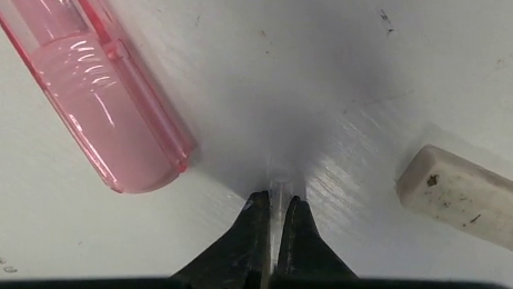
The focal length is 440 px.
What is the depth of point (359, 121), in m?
0.135
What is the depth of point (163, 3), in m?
0.113
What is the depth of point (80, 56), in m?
0.110
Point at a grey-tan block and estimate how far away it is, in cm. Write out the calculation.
Pixel: (476, 199)
Edges: (465, 231), (490, 171)
Apparent span = sqrt((490 - 465)^2 + (231 - 171)^2) = 65 px
Real span ≈ 2.2 cm
Distance = focal length * real span / apparent span = 440 * 2.2 / 65 = 14.9 cm
